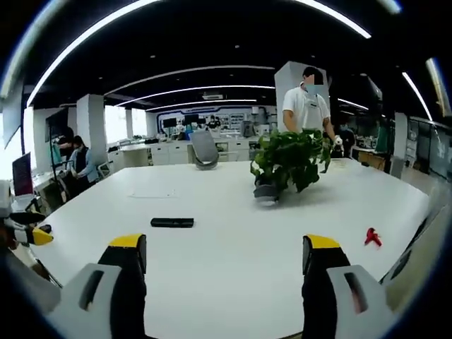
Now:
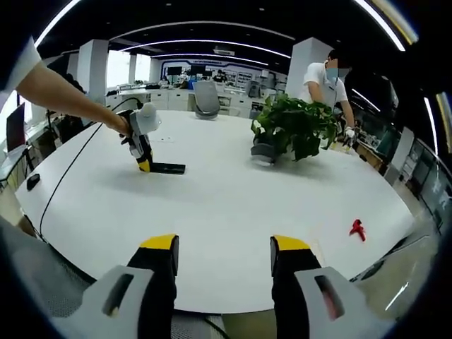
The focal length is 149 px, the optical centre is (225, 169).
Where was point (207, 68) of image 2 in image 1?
[200, 116]
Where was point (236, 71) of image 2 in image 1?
[228, 114]
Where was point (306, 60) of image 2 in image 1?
[289, 86]
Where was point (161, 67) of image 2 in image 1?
[156, 120]
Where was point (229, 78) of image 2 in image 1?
[222, 122]
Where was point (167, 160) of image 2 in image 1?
[175, 215]
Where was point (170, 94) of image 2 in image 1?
[169, 148]
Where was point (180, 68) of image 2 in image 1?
[175, 119]
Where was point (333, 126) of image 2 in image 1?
[327, 147]
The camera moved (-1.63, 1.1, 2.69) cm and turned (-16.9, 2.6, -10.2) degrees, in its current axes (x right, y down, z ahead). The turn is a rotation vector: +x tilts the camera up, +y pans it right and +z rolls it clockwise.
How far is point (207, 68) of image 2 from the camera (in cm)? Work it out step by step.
Same point in image 1: (200, 116)
Lens distortion: too large to triangulate
Depth ≈ 456.3 cm
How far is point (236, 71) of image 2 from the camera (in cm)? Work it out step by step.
Same point in image 1: (228, 114)
Lens distortion: too large to triangulate
Depth ≈ 459.5 cm
